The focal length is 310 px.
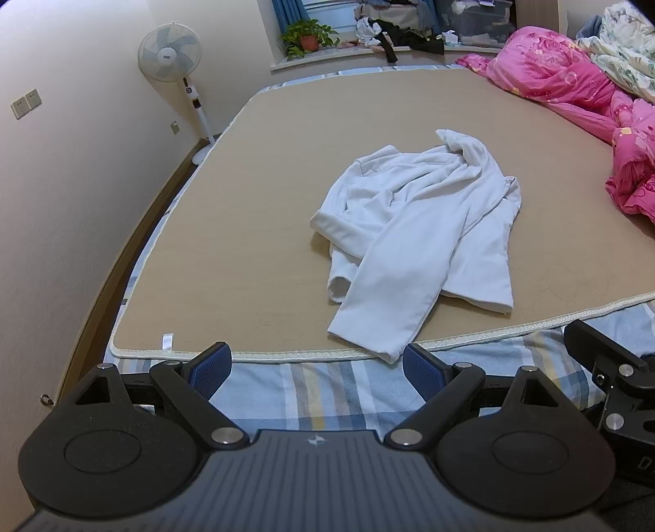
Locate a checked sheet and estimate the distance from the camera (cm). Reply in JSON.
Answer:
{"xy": [319, 389], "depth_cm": 35.4}

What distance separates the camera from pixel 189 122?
6.254 ft

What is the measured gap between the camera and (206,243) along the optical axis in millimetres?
585

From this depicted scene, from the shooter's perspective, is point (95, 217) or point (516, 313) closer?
point (516, 313)

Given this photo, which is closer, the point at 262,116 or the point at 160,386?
the point at 160,386

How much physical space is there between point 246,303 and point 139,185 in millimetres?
1539

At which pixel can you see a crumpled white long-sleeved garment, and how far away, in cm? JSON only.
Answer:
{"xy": [418, 233], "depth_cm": 42.6}

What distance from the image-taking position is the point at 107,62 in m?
1.080

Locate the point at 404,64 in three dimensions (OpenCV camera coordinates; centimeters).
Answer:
(56.7, -139.2, 161.3)

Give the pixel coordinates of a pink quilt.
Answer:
(594,102)

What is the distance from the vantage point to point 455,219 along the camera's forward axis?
42.9 cm

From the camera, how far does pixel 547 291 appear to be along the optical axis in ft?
1.193

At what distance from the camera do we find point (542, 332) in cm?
32.7

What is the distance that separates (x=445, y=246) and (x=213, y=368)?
1.191 ft

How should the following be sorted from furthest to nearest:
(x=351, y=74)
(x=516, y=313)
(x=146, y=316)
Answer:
(x=351, y=74)
(x=146, y=316)
(x=516, y=313)

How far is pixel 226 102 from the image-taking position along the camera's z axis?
73.70 inches

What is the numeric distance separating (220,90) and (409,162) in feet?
5.881

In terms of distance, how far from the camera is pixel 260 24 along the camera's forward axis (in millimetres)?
1489

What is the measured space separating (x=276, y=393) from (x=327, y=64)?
2086 millimetres

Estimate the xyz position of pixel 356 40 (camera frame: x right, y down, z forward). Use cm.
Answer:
(27.8, -170.7, 173.9)
